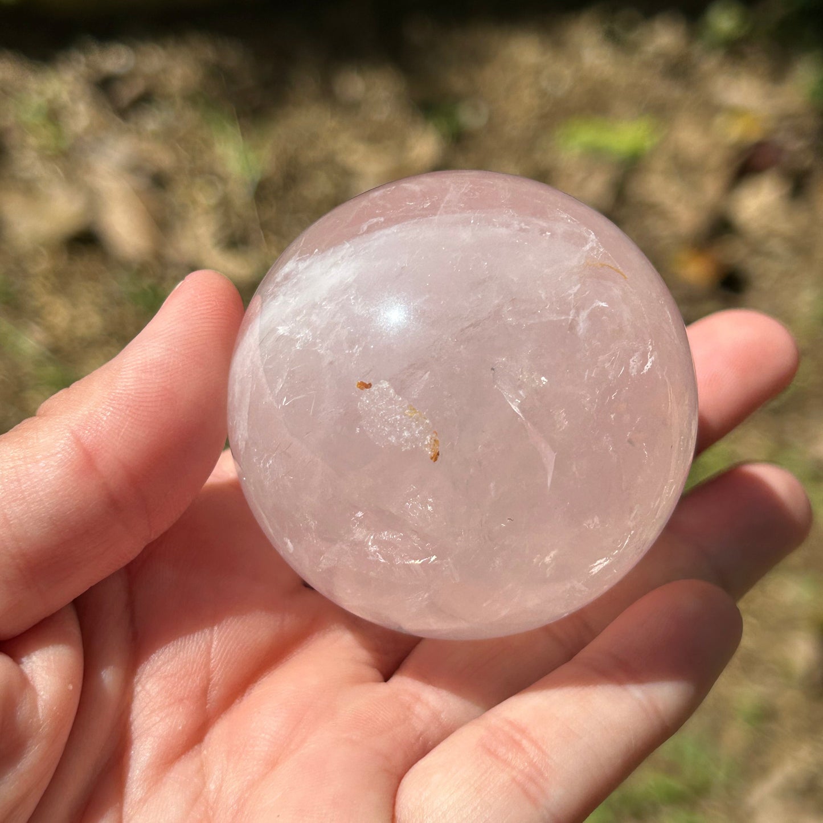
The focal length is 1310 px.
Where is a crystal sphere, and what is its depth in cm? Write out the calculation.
Position in the image: (462, 405)
Endpoints: (242, 484), (680, 326)
Size in the image = √((680 − 242)² + (484 − 326)²) = 466 px
Real size ≈ 6.1 cm
Depth = focal length × real size ÷ size in the image = 1310 × 6.1 ÷ 466 = 17.1 cm
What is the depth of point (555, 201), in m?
0.18
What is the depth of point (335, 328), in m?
0.17
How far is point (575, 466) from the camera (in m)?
0.17
